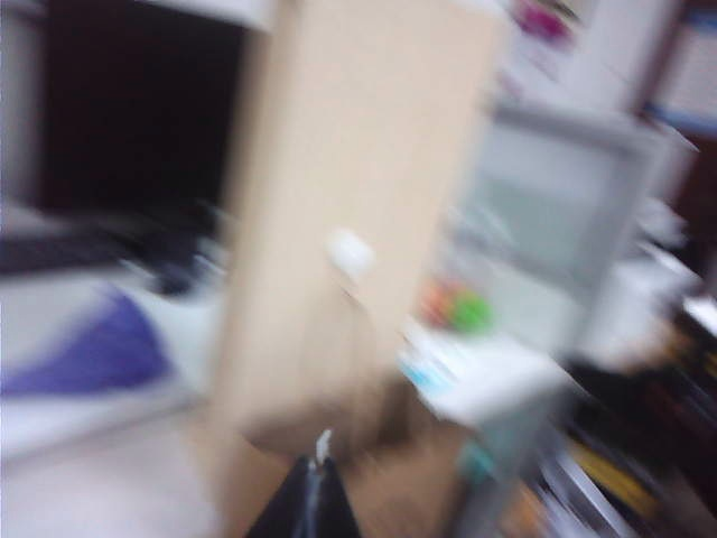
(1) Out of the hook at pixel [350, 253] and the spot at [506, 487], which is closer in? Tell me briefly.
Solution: Should be the hook at pixel [350, 253].
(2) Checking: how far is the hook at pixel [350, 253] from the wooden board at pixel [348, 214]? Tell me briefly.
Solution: Around 1.4 in.
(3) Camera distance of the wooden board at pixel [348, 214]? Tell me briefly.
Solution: Close to 17.0 in.
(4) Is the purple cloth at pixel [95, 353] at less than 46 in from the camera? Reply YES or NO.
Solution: YES
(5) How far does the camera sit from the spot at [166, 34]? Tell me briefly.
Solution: Close to 28.5 in.
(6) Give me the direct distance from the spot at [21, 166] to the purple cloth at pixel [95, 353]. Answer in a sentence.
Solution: My estimate is 14.3 in.
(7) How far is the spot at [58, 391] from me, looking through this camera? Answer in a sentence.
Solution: It's roughly 19.6 in from the lens.
